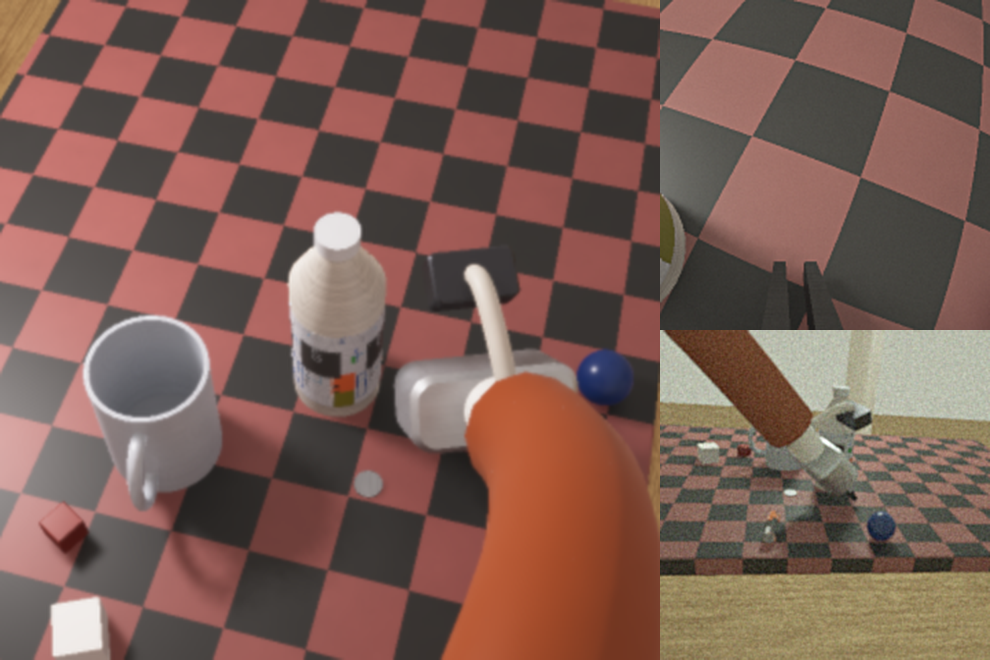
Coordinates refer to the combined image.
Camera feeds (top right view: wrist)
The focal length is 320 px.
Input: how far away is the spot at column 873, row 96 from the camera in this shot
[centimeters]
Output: around 18.1 cm
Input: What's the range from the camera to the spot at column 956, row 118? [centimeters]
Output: around 18.1 cm
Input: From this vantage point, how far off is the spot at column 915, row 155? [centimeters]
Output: around 16.6 cm
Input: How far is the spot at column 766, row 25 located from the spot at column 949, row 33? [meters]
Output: around 0.131 m
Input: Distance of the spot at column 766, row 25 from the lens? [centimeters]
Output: around 20.1 cm
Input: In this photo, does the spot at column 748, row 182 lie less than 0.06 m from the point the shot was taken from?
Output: no
